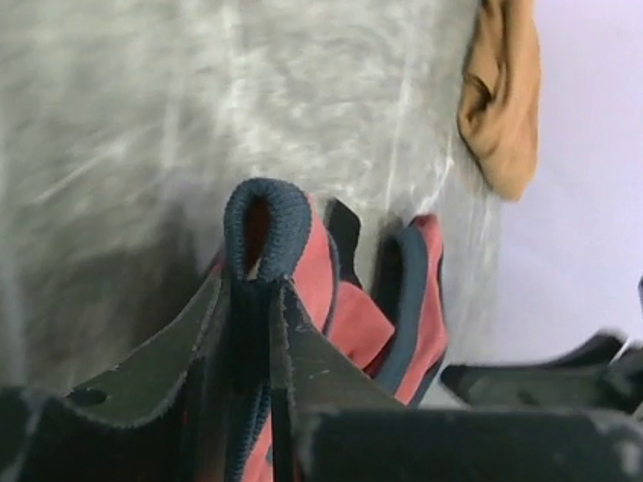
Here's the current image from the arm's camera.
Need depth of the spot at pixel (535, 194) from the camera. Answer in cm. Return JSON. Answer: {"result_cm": 70.7}
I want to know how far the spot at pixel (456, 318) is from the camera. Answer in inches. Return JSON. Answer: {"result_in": 21.5}
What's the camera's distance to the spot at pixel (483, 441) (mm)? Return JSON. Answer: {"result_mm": 33}
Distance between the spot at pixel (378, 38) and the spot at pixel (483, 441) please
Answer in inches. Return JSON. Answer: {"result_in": 12.0}
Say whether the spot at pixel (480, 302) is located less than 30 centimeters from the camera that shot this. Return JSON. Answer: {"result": false}
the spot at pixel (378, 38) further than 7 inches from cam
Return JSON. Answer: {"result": true}
